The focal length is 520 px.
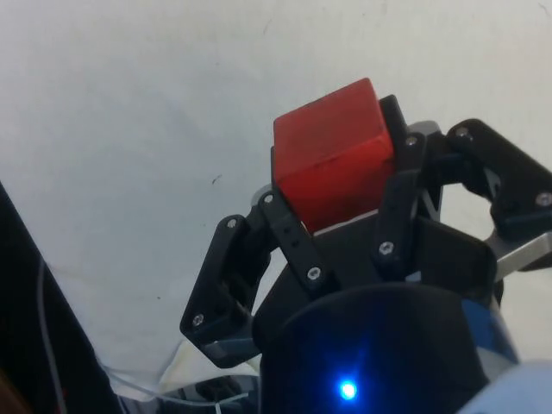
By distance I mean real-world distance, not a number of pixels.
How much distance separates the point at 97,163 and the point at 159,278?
0.587ft

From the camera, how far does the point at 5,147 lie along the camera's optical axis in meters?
0.544

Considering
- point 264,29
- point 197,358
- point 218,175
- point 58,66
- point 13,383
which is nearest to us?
point 264,29

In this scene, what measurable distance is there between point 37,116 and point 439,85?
385 millimetres

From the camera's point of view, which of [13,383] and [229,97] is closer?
[229,97]

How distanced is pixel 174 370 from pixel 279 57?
1.663ft

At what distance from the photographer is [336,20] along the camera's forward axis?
447 millimetres

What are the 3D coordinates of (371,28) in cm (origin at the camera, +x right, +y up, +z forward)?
(8.0, 16.0, 45.0)

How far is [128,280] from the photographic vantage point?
671 mm

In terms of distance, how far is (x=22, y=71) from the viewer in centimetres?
48.8

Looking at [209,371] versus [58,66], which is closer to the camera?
[58,66]

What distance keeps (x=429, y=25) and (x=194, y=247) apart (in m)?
0.352

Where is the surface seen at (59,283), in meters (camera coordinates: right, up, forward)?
(-0.279, -0.086, 0.677)

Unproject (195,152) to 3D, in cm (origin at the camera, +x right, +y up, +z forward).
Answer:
(-8.5, 6.6, 53.8)

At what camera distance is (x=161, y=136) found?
1.731 feet

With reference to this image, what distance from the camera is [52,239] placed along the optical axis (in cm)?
62.8

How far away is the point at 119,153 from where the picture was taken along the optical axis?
0.544m

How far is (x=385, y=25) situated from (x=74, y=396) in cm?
85.2

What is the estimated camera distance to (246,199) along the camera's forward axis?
57.6 centimetres

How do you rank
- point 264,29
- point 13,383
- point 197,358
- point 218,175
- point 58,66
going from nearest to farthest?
point 264,29 < point 58,66 < point 218,175 < point 197,358 < point 13,383

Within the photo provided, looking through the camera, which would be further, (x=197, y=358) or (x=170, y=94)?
(x=197, y=358)

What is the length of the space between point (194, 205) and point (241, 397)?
14.69 inches

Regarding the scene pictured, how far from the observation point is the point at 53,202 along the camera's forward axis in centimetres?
59.0
